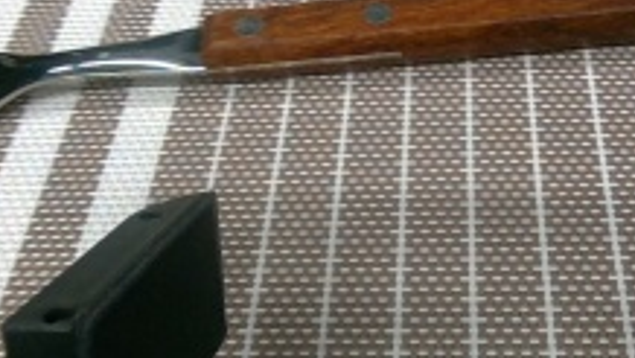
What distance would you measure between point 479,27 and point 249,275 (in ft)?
0.22

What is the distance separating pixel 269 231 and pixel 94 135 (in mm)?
47

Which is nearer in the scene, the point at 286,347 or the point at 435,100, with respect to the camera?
the point at 286,347

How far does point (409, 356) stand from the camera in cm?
10.2

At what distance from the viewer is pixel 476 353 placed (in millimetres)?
100

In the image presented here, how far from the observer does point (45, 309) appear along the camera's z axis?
6.8 cm

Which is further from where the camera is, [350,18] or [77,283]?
[350,18]

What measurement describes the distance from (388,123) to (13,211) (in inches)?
3.00

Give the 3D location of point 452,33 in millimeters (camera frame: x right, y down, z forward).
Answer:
(28, -30, 127)

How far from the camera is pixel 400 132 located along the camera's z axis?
127 millimetres

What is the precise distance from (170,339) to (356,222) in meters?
0.05

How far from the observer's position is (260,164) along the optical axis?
0.13 m

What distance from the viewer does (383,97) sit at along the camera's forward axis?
0.13 m

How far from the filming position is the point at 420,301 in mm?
107

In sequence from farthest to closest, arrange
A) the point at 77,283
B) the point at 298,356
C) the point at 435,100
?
the point at 435,100 > the point at 298,356 > the point at 77,283

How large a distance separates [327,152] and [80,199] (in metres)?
0.05

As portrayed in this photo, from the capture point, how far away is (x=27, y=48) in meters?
0.16

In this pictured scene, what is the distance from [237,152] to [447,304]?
5.3cm

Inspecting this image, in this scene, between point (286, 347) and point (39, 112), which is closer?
point (286, 347)

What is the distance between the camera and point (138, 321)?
7.4cm

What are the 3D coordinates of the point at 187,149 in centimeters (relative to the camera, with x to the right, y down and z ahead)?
(-2.6, -0.6, 13.4)

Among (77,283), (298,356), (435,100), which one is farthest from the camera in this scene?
(435,100)

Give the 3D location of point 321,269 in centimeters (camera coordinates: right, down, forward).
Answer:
(0.1, 1.6, 11.3)
